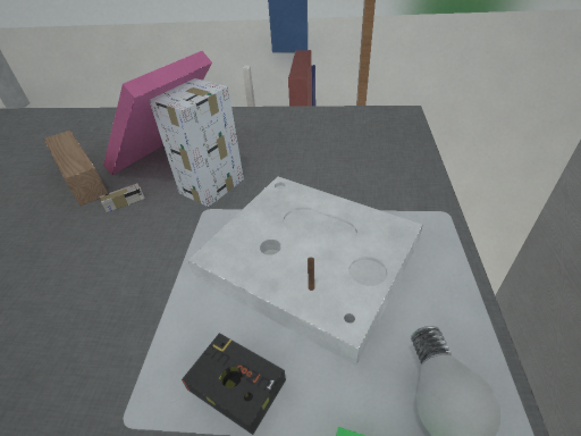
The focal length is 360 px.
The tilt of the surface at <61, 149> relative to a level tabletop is 0 deg.
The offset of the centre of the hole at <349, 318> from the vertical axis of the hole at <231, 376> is 110 mm.
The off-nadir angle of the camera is 48 deg.
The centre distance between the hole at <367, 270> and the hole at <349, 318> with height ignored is 58 mm.
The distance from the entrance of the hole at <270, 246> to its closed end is 16 mm.
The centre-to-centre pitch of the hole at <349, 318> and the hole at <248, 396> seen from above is 105 mm.
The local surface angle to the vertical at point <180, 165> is 0 deg.
